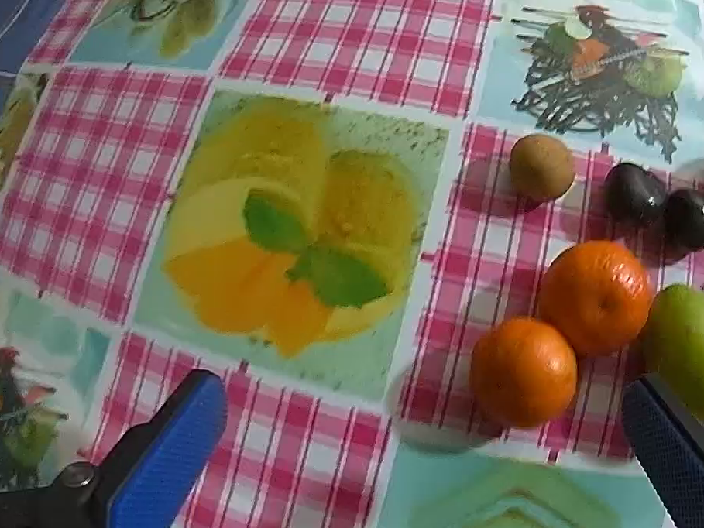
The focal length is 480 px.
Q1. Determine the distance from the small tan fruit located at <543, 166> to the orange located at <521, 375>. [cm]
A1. 7.7 centimetres

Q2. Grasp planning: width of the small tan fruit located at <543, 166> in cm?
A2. 2.5 centimetres

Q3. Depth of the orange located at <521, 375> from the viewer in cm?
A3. 14.1 centimetres

